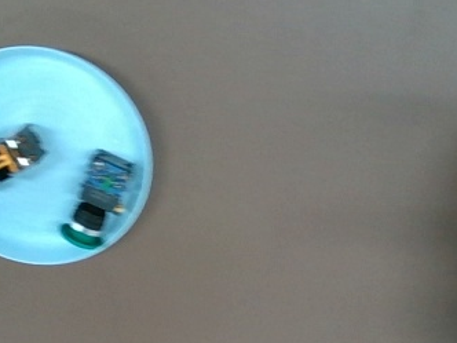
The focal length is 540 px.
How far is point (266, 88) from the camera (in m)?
0.435
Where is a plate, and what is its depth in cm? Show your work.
Pixel: (81, 113)
Endpoints: (36, 47), (36, 263)
Apparent span = 263 − 47 = 216 px
Physical span ≈ 18.3 cm
Depth = focal length × physical span ÷ apparent span = 540 × 18.3 ÷ 216 = 45.8 cm
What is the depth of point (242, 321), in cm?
51.7
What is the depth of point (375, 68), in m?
0.430
